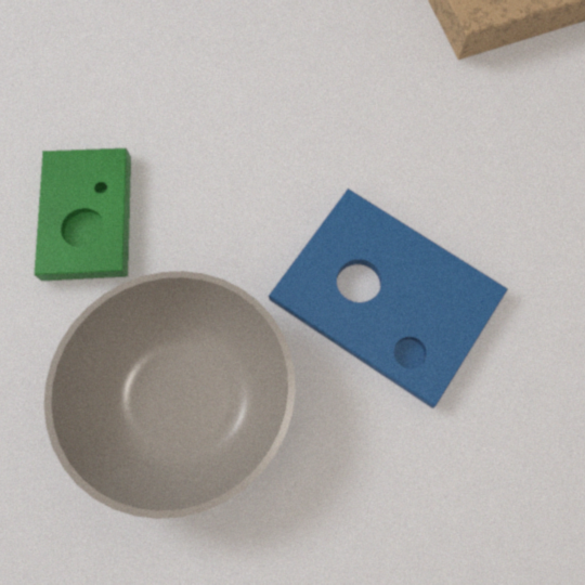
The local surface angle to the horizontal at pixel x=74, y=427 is 58 degrees.
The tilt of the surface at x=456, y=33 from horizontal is 90 degrees.
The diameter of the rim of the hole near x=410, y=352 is 15 millimeters.
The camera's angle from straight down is 17 degrees.
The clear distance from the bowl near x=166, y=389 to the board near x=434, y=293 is 18 millimeters.
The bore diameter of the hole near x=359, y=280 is 22 millimeters.
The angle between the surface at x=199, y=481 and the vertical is 41 degrees.
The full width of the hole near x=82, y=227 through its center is 21 millimeters.
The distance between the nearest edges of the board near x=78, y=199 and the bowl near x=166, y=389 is 22 millimeters.
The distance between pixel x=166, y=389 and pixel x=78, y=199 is 104 millimeters.
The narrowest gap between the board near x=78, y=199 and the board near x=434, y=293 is 70 millimeters.
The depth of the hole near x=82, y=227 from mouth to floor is 5 millimeters.
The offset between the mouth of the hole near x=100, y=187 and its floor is 8 millimeters.
